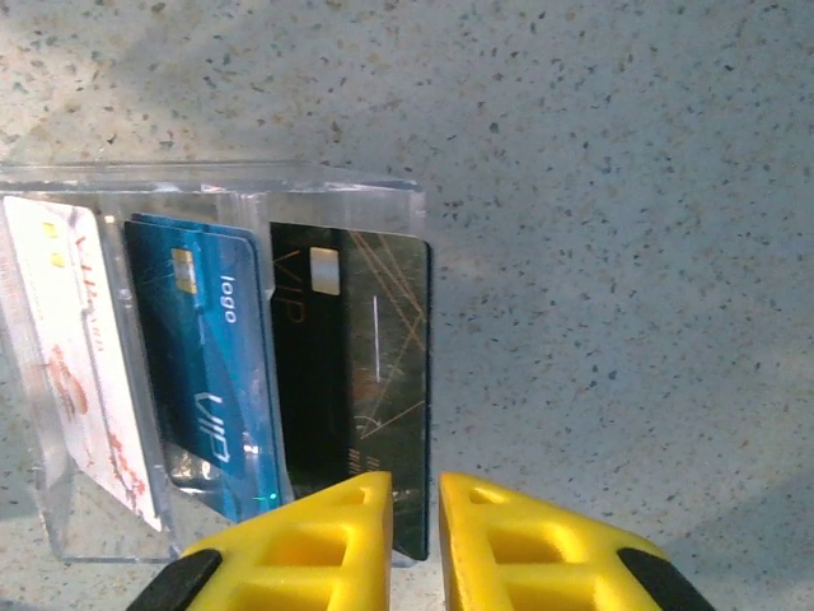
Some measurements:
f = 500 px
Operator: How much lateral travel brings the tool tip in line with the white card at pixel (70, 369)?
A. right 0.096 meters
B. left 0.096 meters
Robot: B
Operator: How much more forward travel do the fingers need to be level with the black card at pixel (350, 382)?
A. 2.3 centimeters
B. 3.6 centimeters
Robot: B
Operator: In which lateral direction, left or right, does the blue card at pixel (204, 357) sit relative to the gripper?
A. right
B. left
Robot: B
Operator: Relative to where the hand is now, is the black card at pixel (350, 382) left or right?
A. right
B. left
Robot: B
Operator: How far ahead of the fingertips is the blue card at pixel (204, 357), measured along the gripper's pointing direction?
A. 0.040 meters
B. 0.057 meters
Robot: A
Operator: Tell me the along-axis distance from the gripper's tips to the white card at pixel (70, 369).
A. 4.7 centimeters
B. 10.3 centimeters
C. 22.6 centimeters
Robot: A
